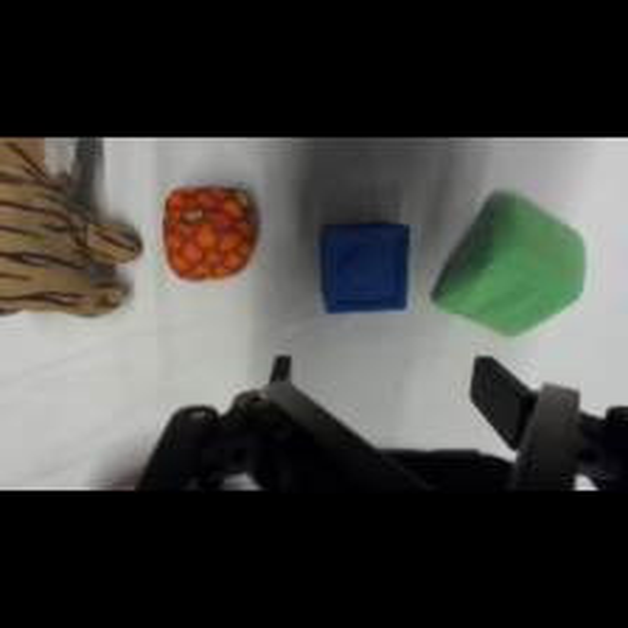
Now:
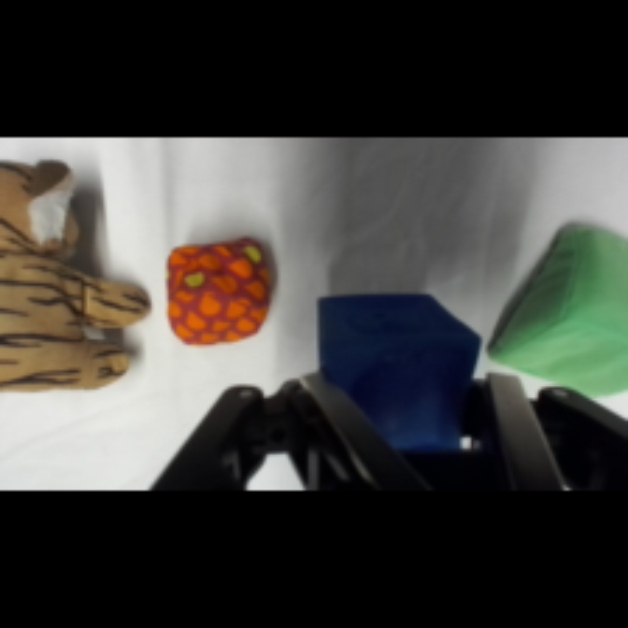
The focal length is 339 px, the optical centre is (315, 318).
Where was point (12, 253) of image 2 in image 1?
[26, 182]
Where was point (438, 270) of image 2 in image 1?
hidden
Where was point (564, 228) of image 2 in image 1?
[492, 195]
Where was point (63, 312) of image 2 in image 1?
[69, 240]
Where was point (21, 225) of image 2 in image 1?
[36, 157]
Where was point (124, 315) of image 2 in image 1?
[121, 251]
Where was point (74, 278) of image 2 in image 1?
[78, 213]
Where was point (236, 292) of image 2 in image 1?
[229, 228]
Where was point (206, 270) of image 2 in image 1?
[203, 207]
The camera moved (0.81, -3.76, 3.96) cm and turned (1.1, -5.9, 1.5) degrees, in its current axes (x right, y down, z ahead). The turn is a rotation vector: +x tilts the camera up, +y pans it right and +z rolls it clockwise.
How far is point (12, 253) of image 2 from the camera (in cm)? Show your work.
Same point in image 1: (26, 182)
Lens distortion: small
Corrected for the turn = (26, 182) rotated by (-1.1, 5.9, -1.5) degrees = (80, 206)
Shift in x = 80 - 12 = 68 px
Pixels from centre = 80 - 315 = -235 px
Depth = (focal length * move right - pixels from centre * move ahead) / shift = (339 * 0.81 - (-235) * 3.96) / 68 = (274.59 - (-930.6)) / 68 = 1205.19 / 68 = 17.7 cm
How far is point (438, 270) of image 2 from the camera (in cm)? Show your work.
Same point in image 1: hidden, so can't triangulate
Depth ≈ 21.8 cm
